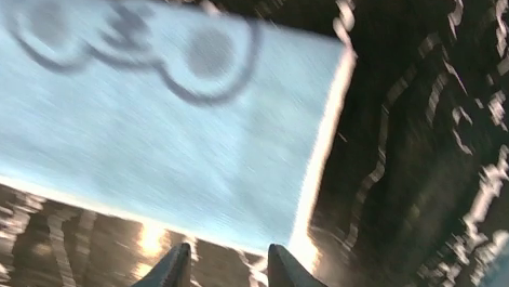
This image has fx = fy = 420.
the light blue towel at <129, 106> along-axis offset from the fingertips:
12.9 cm
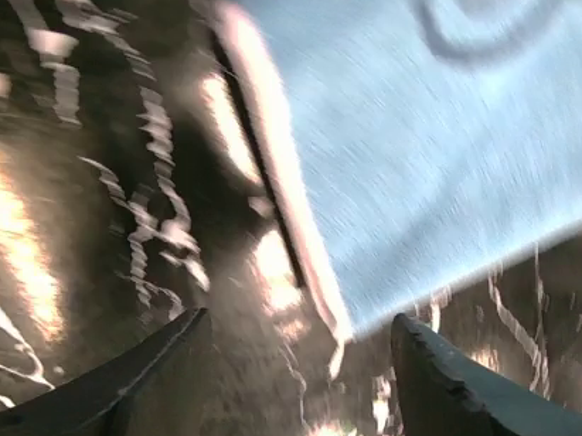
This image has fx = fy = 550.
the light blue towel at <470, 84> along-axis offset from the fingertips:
8.4 cm
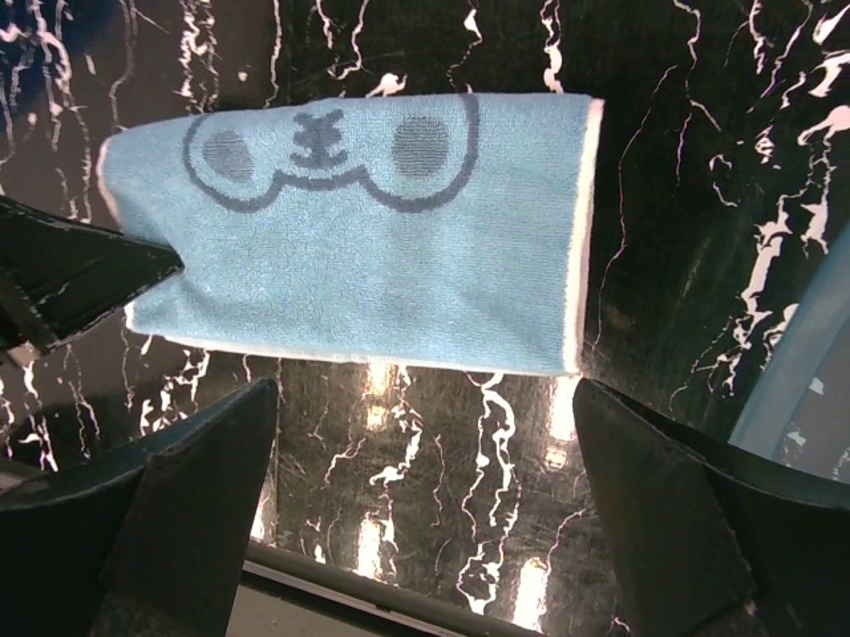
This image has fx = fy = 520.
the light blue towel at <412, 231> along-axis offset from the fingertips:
10.9 cm
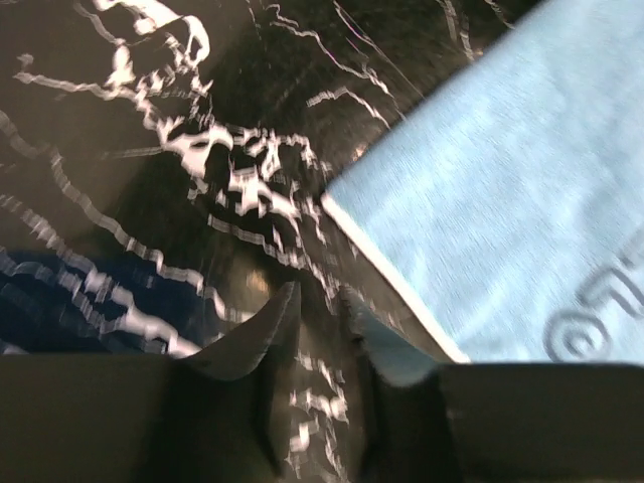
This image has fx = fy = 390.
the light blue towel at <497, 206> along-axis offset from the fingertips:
7.5 cm
